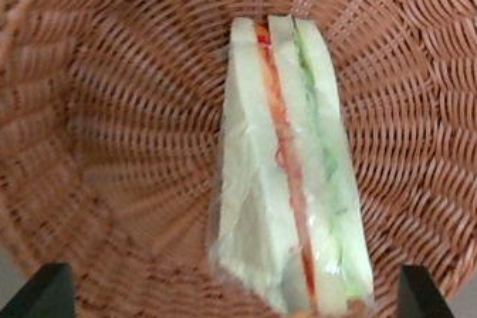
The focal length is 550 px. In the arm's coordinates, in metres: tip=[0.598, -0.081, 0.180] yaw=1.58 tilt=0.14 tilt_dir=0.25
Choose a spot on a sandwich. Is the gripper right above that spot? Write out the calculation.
Sandwich: pixel (291, 169)
Where the gripper would land: (246, 151)
Error right in the image ~ 0.021 m
Error up in the image ~ -0.006 m
Image right, in the arm's axes = (cos(yaw), sin(yaw)) = (cos(1.58), sin(1.58)) = (-0.009, 1.000)
Image up, in the arm's axes = (-sin(yaw), cos(yaw)) = (-1.000, -0.009)
Move = error right * image right + error up * image up = 0.021 * (-0.009, 1.000) + (-0.006) * (-1.000, -0.009) = (0.006, 0.021) m
Target = tip + move = (0.598, -0.081) + (0.006, 0.021) = (0.604, -0.060) m
Distance to move = sqrt(0.006**2 + 0.021**2) = 0.022 m
Lined up (within 0.02 m)? 0.022 >= 0.02, so no
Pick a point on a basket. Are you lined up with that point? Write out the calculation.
Basket: pixel (78, 75)
Where the gripper would land: (246, 151)
Error right in the image ~ -0.097 m
Error up in the image ~ 0.017 m
Image right, in the arm's axes = (cos(yaw), sin(yaw)) = (cos(1.58), sin(1.58)) = (-0.009, 1.000)
Image up, in the arm's axes = (-sin(yaw), cos(yaw)) = (-1.000, -0.009)
Move = error right * image right + error up * image up = -0.097 * (-0.009, 1.000) + 0.017 * (-1.000, -0.009) = (-0.016, -0.097) m
Target = tip + move = (0.598, -0.081) + (-0.016, -0.097) = (0.582, -0.178) m
Distance to move = sqrt((-0.016)**2 + (-0.097)**2) = 0.098 m
Lined up (within 0.02 m)? 0.098 >= 0.02, so no
